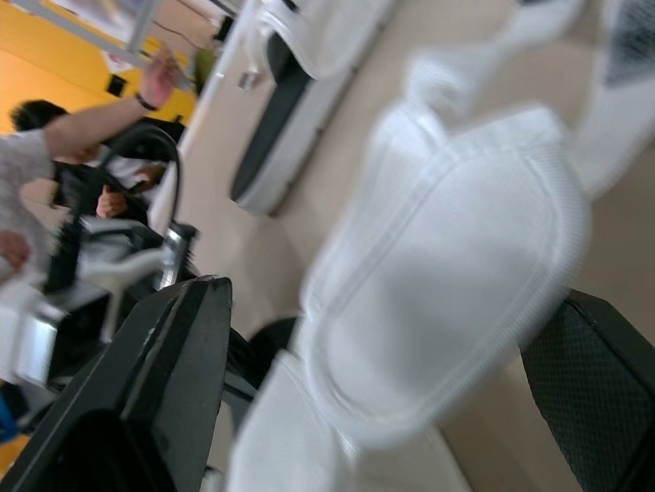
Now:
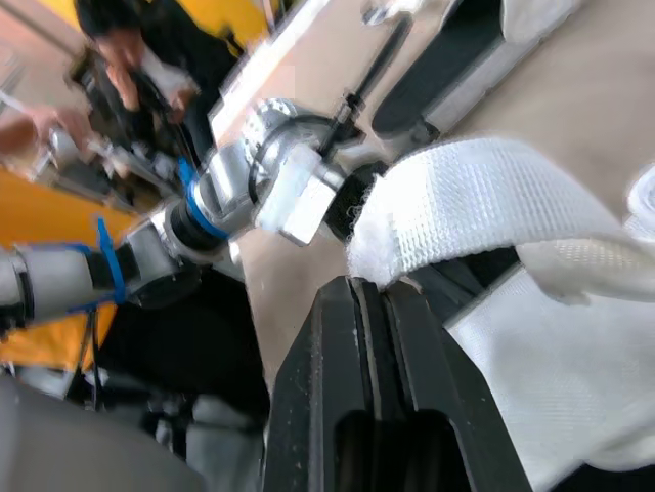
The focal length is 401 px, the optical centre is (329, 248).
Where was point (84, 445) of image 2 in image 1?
out of view
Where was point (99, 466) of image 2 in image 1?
out of view
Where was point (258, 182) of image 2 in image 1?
hidden
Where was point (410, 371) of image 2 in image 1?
on the gripper
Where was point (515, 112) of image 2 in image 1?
[337, 149]
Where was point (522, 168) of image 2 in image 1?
moved
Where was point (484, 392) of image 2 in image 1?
on the gripper
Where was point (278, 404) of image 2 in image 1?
on the gripper
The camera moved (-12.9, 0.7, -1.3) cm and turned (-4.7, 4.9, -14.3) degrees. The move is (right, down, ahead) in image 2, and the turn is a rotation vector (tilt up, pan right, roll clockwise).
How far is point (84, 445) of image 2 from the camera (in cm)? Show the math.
Match in image 1: out of view, so can't triangulate
Depth ≈ 26.2 cm
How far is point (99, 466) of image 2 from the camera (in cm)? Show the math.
Match in image 1: out of view, so can't triangulate
Depth ≈ 25.8 cm
